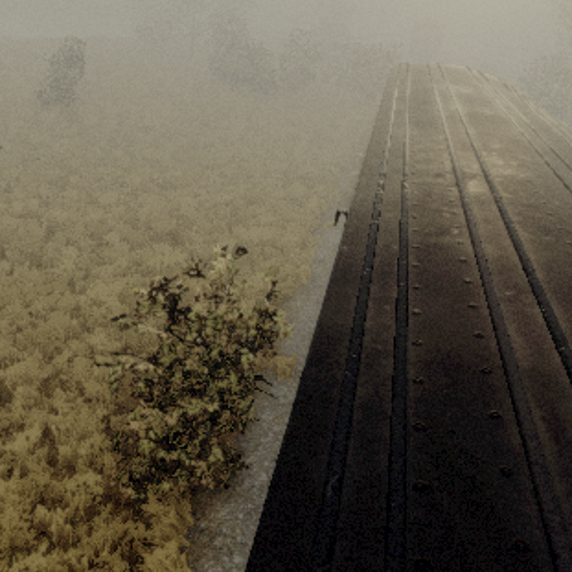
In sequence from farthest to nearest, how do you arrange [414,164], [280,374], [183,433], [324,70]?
[324,70] > [280,374] > [183,433] > [414,164]

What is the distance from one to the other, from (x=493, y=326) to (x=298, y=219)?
596 inches

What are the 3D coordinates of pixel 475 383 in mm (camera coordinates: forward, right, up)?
(2956, 914, -443)

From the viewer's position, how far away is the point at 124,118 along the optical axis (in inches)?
1070

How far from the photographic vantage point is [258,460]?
31.1 feet

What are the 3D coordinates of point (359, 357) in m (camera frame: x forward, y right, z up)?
(3.19, 0.39, -0.35)

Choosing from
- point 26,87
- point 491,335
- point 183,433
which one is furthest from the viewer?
point 26,87

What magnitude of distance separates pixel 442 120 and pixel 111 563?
7.36m

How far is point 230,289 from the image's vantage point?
27.6 feet

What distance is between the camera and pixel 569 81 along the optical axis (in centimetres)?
3075

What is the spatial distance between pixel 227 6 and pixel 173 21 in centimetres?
530

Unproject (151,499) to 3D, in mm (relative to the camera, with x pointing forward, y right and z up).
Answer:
(8575, -1806, -2767)

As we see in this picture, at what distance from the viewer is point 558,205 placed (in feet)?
17.7

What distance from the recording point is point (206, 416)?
8.23m

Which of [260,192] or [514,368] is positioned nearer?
[514,368]

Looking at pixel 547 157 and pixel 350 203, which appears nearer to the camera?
pixel 350 203

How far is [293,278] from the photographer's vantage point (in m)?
14.7

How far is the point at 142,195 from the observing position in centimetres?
1883

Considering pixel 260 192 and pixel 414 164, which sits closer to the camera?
pixel 414 164
